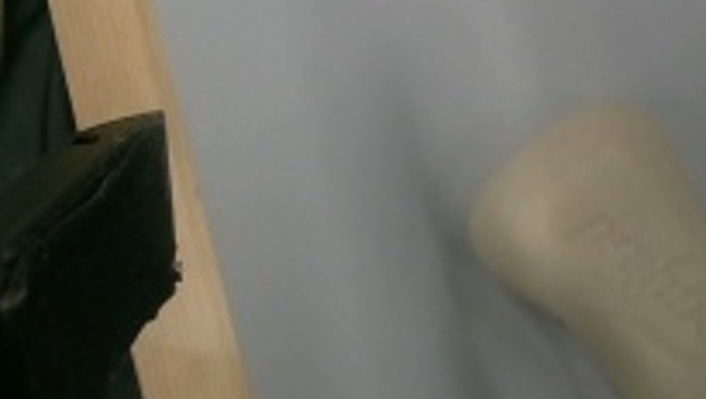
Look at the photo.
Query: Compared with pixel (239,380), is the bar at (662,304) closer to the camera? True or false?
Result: true
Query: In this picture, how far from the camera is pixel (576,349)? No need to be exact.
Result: The image puts pixel (576,349) at a depth of 19 centimetres.
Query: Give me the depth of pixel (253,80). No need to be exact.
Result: The depth at pixel (253,80) is 20 centimetres.
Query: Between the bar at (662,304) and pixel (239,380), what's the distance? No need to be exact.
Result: Straight-line distance, the bar at (662,304) to pixel (239,380): 11 centimetres.
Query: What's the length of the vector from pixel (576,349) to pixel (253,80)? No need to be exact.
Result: Pixel (576,349) and pixel (253,80) are 11 centimetres apart.
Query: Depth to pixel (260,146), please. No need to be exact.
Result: The depth at pixel (260,146) is 20 centimetres.
